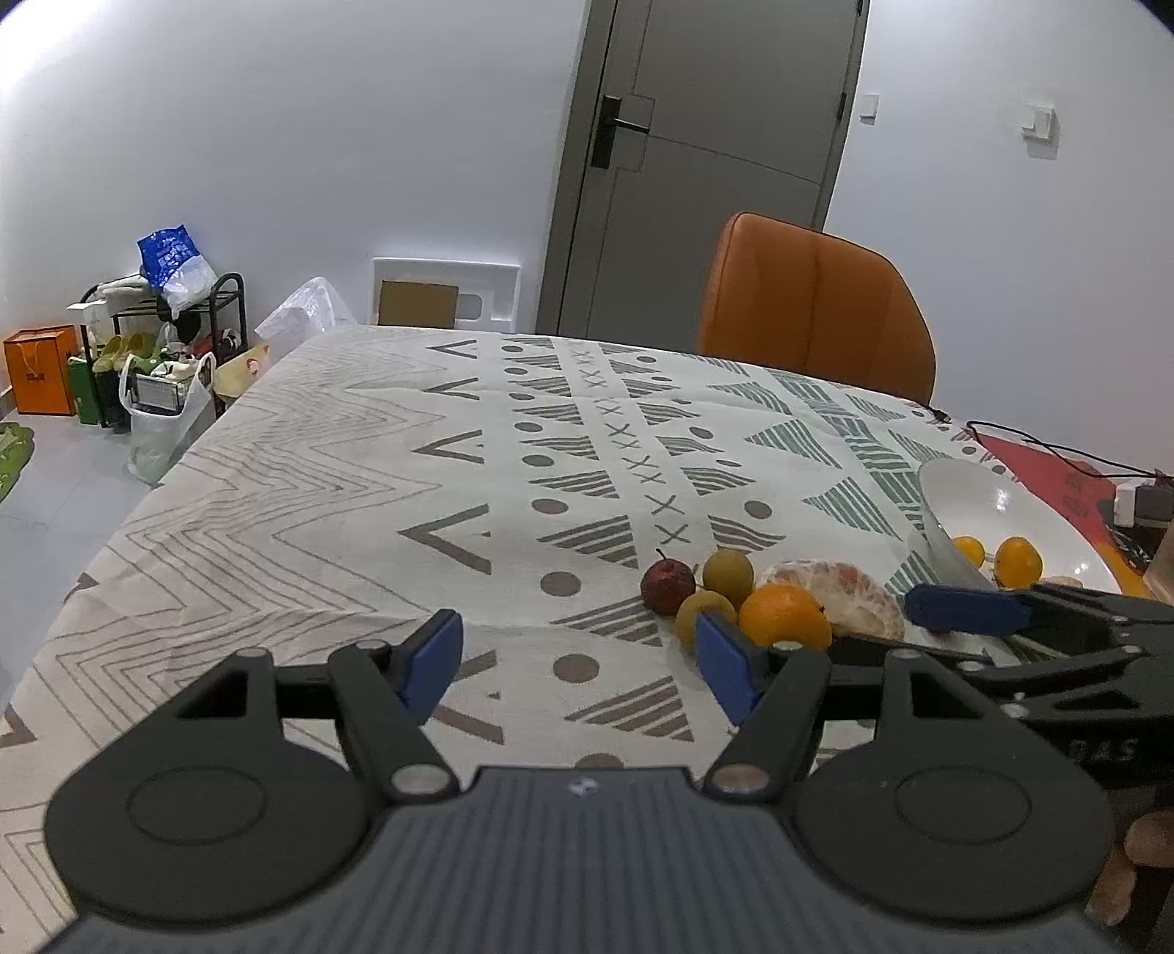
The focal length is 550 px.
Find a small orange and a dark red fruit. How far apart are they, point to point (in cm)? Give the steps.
Small orange: at (780, 610), depth ≈ 20.9 cm
Dark red fruit: at (666, 584), depth ≈ 23.9 cm
Offset across the image ≈ 4.4 cm
Depth offset = 23.9 - 20.9 = 3.0 cm
Distance = √(offset across the image² + depth offset²) = √(4.4² + 3.0²) = 5.3 cm
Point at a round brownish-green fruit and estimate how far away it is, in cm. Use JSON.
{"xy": [727, 574], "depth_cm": 24.8}
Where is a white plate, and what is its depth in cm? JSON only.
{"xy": [968, 498], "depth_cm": 35.4}
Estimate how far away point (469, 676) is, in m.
0.199
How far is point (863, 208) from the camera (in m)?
1.369
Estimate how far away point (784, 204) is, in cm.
154.3
